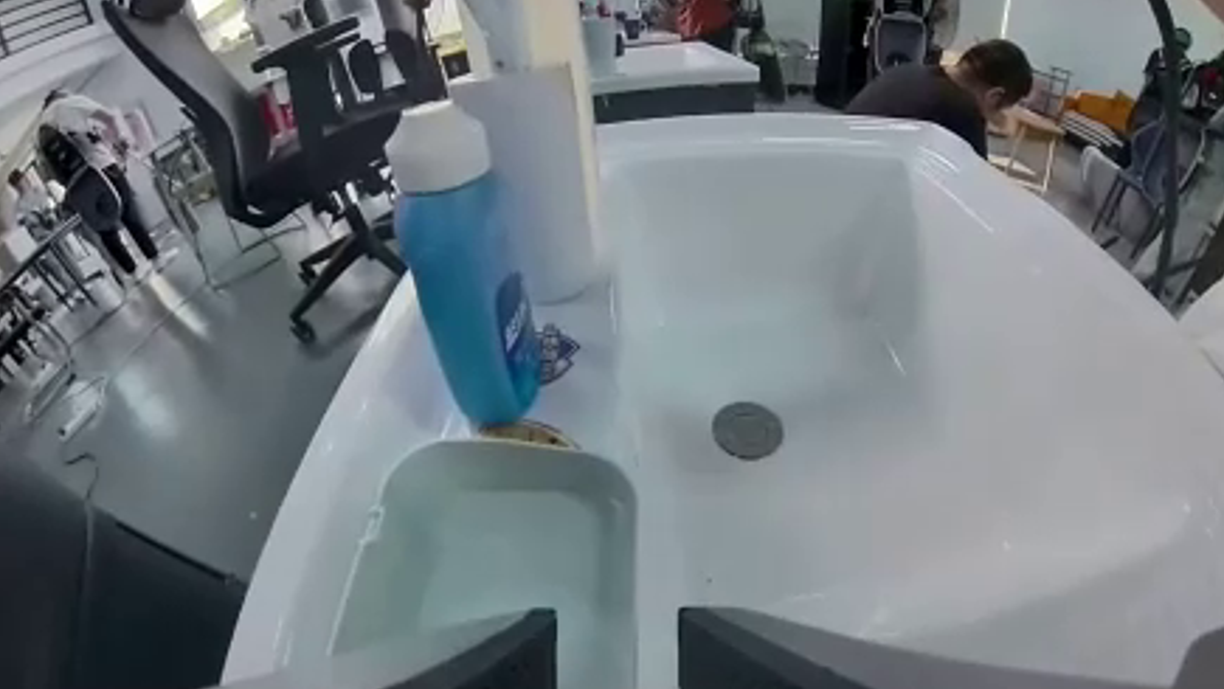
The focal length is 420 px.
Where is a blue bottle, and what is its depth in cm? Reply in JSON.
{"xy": [468, 302], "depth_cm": 12.4}
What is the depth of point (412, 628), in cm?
10.6
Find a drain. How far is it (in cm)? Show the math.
Pixel: (744, 431)
Edge pixels: (713, 431), (783, 431)
Span in the image = 783 - 713 = 70 px
Actual span ≈ 5.8 cm
Distance = focal length * actual span / span in the image = 420 * 5.8 / 70 = 34.8 cm
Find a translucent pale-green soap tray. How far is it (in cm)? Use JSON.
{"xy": [493, 544], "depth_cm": 12.7}
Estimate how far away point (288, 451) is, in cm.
87.5
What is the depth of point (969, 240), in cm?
26.8
